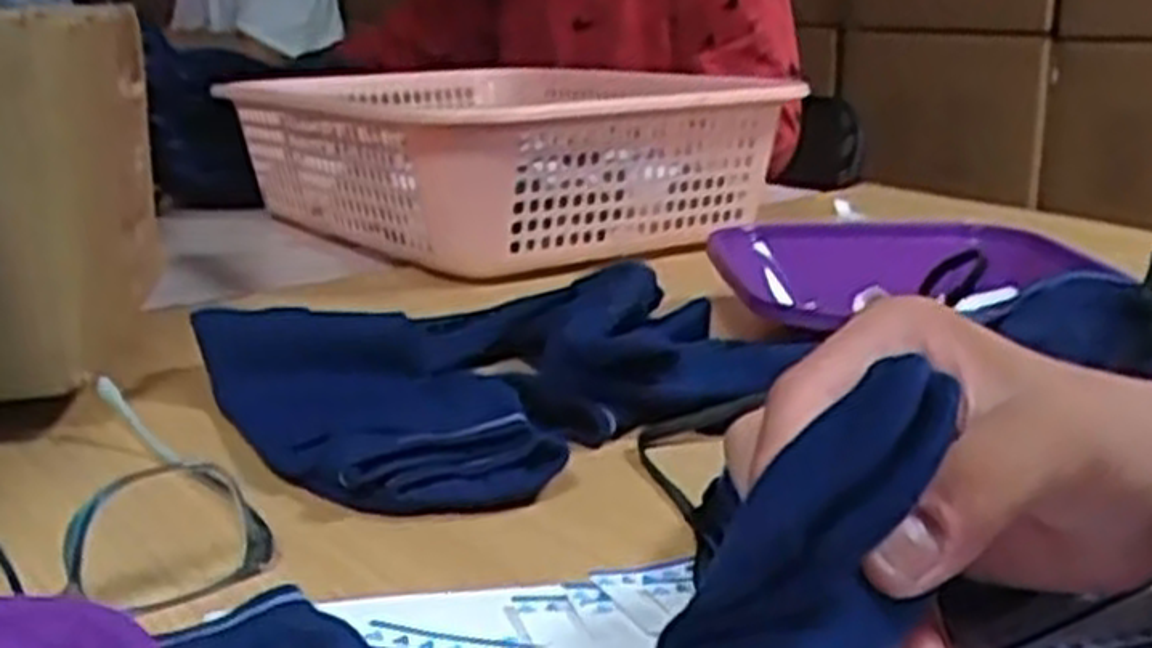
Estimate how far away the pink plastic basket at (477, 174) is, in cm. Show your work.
Edges: (213, 91), (809, 91)
Real size ≈ 41.3 cm
Size in the image = 809 − 213 = 596 px
Focal length ≈ 1190 px
Depth = focal length × real size / size in the image = 1190 × 41.3 / 596 = 82.5 cm
